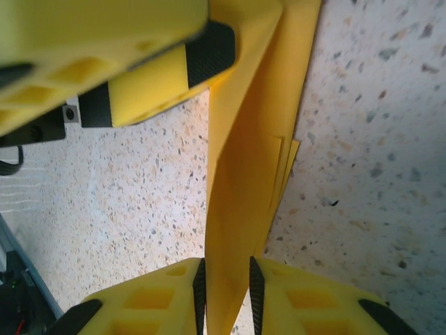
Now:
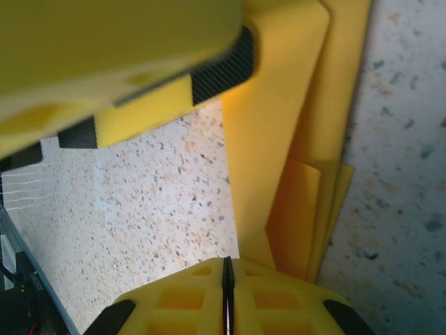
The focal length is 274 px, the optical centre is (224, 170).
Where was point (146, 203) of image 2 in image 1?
[147, 184]
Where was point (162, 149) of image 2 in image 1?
[164, 134]
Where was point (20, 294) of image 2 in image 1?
[10, 290]
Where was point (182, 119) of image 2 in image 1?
[183, 106]
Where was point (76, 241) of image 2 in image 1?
[74, 231]
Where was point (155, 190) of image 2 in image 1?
[156, 172]
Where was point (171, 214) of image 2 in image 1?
[169, 191]
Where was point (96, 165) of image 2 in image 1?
[100, 155]
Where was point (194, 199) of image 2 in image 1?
[191, 175]
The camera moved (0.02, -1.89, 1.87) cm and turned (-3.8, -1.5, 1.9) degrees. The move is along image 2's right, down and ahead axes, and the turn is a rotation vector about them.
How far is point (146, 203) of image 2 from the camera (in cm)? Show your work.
In image 1: (147, 184)
Lens distortion: small
With the camera's turn undone = (147, 184) rotated by (3.8, 1.5, -1.9) degrees = (155, 168)
Parallax in y = 168 − 203 = -35 px
Pixels from centre = 168 − 170 = -2 px
Depth = (focal length × move down − pixels from centre × move ahead) ÷ parallax = (274 × (-1.89) − (-2) × 1.87) ÷ (-35) = (-517.86 − (-3.74)) ÷ (-35) = -514.12 ÷ (-35) = 14.7 cm
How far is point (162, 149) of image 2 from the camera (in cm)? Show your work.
In image 1: (164, 134)
Lens distortion: small
With the camera's turn undone = (164, 134) rotated by (3.8, 1.5, -1.9) degrees = (169, 117)
Parallax in y = 117 − 149 = -32 px
Pixels from centre = 117 − 170 = -53 px
Depth = (focal length × move down − pixels from centre × move ahead) ÷ parallax = (274 × (-1.89) − (-53) × 1.87) ÷ (-32) = (-517.86 − (-99.11)) ÷ (-32) = -418.75 ÷ (-32) = 13.1 cm
